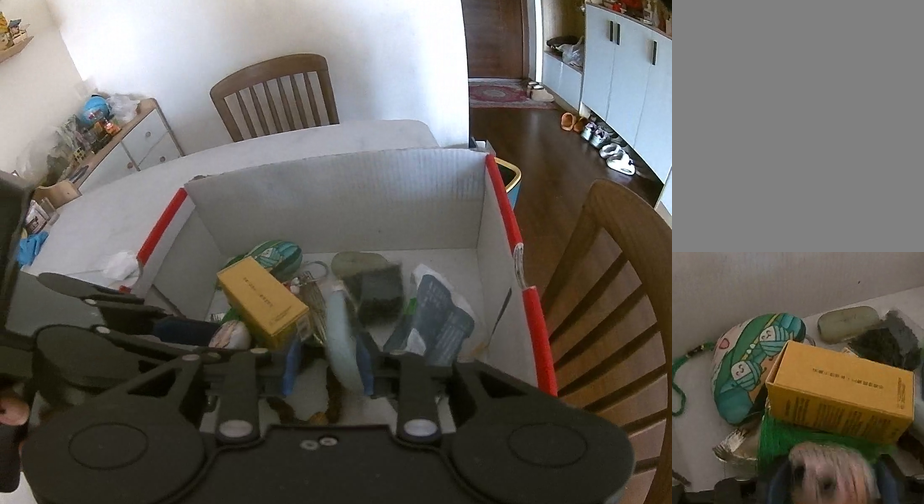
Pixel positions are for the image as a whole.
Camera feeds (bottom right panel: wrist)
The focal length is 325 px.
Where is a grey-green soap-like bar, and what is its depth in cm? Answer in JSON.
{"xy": [847, 317], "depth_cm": 25.1}
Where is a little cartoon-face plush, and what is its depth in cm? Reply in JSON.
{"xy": [825, 486], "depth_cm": 13.6}
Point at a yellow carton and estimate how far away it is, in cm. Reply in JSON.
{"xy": [840, 397], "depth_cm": 15.0}
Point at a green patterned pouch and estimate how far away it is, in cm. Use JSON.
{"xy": [749, 360], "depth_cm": 18.8}
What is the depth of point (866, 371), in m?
0.161
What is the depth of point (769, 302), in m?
0.230
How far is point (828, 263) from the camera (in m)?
0.224
